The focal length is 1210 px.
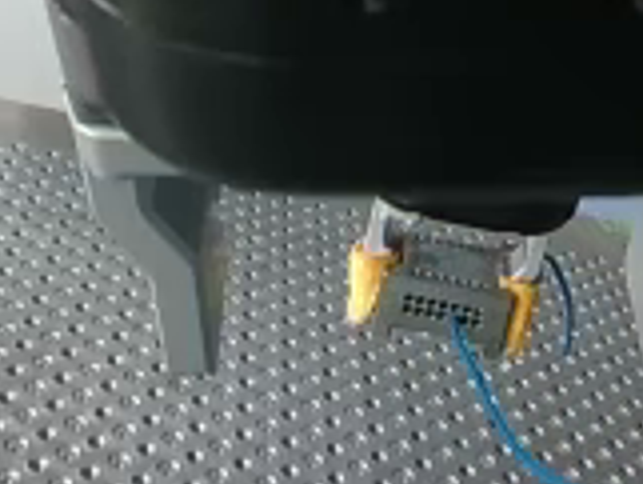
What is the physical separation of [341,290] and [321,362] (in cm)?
7.5

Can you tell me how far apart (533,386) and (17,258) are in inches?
10.40

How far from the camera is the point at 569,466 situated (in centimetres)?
55.1

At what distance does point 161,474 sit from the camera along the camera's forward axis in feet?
1.601

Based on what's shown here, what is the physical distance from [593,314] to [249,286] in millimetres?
202

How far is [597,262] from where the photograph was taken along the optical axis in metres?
0.752

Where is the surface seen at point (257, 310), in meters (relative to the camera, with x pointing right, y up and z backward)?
(-0.032, -0.034, -0.610)

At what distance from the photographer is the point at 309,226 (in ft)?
2.320

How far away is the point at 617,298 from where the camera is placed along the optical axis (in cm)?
71.3

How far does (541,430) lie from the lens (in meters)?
0.573

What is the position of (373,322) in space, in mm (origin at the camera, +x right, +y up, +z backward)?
(18, -28, -416)

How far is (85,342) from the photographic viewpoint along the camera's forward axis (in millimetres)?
553

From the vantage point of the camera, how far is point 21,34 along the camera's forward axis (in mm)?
1087

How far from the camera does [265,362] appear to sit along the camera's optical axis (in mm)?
570

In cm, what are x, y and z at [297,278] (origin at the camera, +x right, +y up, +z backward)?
(-1.3, -1.9, -65.0)
